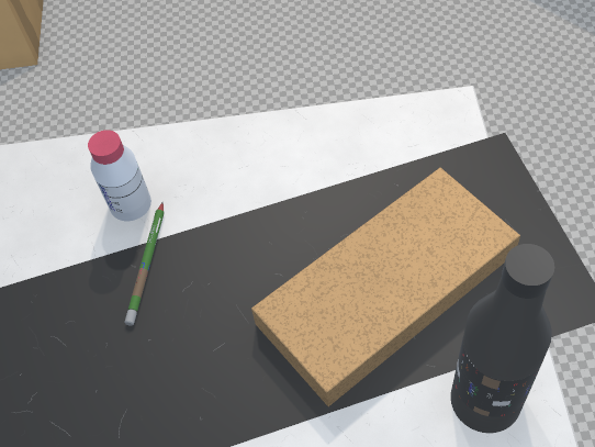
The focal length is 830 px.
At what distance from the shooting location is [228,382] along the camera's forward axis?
0.732 m

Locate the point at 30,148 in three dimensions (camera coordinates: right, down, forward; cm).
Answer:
(-28.6, -8.0, 89.3)

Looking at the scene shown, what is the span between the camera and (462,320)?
748 mm

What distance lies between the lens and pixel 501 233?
0.754m

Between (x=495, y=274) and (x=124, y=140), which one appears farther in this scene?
(x=124, y=140)

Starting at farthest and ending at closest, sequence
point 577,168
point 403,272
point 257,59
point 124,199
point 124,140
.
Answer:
point 257,59
point 577,168
point 124,140
point 124,199
point 403,272

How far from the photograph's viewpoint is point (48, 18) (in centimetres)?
210.0

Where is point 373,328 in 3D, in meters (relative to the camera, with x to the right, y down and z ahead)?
(0.065, 0.090, 0.712)

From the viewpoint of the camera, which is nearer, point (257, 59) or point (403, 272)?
point (403, 272)

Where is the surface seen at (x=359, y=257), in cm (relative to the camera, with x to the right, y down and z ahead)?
(5.6, 3.1, 75.1)

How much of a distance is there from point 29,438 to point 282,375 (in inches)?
8.84

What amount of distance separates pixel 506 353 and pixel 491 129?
1.307m

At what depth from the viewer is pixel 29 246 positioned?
82.6 centimetres

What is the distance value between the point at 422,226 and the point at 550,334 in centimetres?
20.7

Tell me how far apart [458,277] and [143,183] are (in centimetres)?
31.6

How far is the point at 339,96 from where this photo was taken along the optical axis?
189.2 centimetres

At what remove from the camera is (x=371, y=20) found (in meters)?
2.014

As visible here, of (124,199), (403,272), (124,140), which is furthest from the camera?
(124,140)

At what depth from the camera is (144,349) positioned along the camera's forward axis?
0.756 meters

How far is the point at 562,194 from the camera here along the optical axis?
170.4 cm

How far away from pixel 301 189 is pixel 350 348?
199mm

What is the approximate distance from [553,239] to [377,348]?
0.214 meters

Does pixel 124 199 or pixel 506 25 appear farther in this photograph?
pixel 506 25
